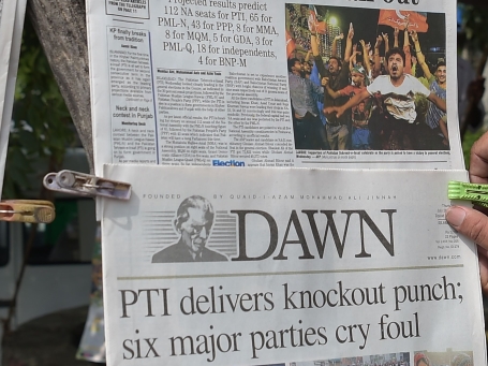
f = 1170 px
Operator: what is distance of the point at (376, 110) to the camera
I need it in metres. Just the number.
Robot: 1.21
Operator: What's the range from the camera to the point at (442, 172) in metres? Just the number.
Robot: 1.23
Operator: How long would a straight line from the clothespin at (86, 185) to the point at (376, 110) be in metres? Just the number.
Robot: 0.31
Operator: Work out how far the clothespin at (86, 185) is from the camera's viewpoint. I need it in metres. Just the number.
Robot: 1.06
Operator: What's the distance from my viewpoint to the point at (370, 93) in metres? Just the number.
Robot: 1.21
Operator: Guess how far the point at (339, 279) is from the lens. I need it in metres. Just the number.
Robot: 1.17
Operator: Tell me the distance between the point at (370, 93) and the point at (339, 279). I need it in metres. Just the number.
Robot: 0.19
